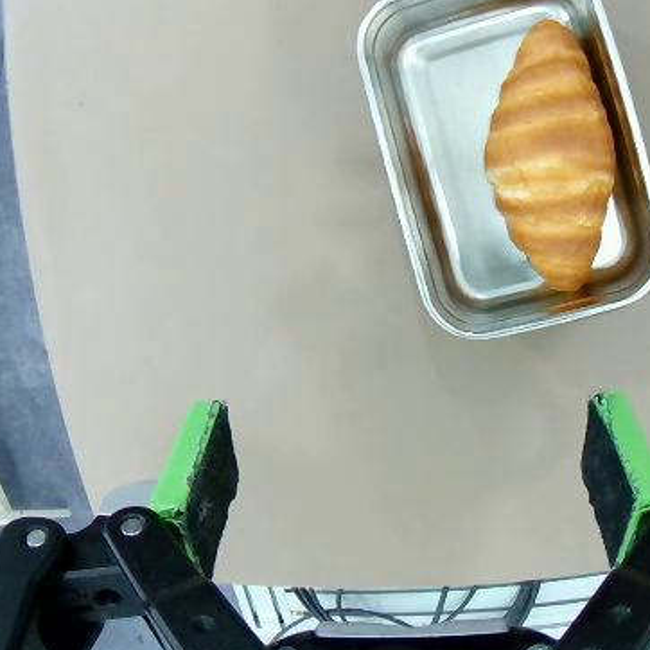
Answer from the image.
Prompt: To retreat from the container near column 437, row 45, should a gripper at the image's centre head left or right in the picture?
Response: left

Prompt: Compared with panning right, does panning the camera left carry more or less chance of the croissant blocking the middle of the view?
Response: less

